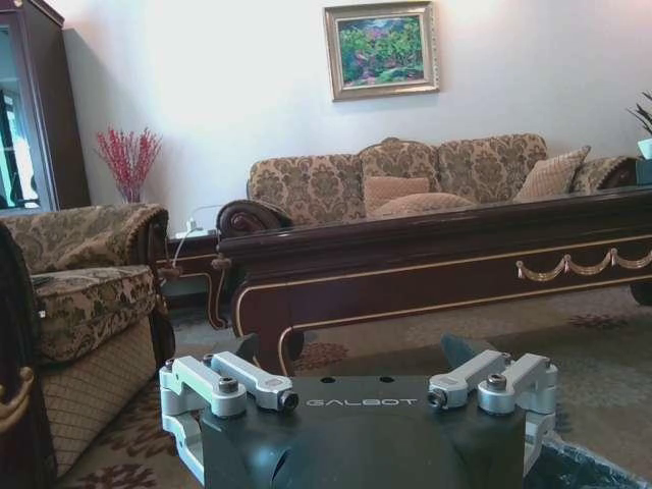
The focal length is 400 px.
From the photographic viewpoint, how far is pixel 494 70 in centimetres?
303.2

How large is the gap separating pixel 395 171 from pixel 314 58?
105.9 centimetres

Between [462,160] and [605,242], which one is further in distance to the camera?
[462,160]

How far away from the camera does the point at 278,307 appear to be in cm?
83.6

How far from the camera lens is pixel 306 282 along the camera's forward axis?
83.4cm

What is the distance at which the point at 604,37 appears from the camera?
10.103 feet

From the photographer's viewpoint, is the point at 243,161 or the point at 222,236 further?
the point at 243,161

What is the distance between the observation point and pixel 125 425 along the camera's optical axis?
1167mm

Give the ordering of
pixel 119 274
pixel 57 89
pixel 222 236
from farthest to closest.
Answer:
pixel 57 89
pixel 222 236
pixel 119 274

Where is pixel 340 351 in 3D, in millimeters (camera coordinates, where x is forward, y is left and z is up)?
(1605, -52, -405)

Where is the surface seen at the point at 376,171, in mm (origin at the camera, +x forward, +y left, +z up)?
(2711, -328, 532)

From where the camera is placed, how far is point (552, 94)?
10.088 feet

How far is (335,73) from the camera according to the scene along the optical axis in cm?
293.9

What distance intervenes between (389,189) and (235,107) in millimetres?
1285

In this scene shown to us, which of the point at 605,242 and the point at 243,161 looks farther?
the point at 243,161

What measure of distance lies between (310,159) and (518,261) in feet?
6.596

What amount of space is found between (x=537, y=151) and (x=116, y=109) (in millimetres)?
2975

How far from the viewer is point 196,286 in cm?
273.0

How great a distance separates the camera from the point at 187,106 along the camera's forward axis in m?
2.882

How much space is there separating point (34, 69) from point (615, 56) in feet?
13.420

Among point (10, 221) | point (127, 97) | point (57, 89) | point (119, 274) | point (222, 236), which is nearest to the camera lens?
point (119, 274)

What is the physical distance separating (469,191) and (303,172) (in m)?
1.121

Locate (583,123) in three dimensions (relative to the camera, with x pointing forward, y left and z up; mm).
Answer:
(3104, -1993, 990)
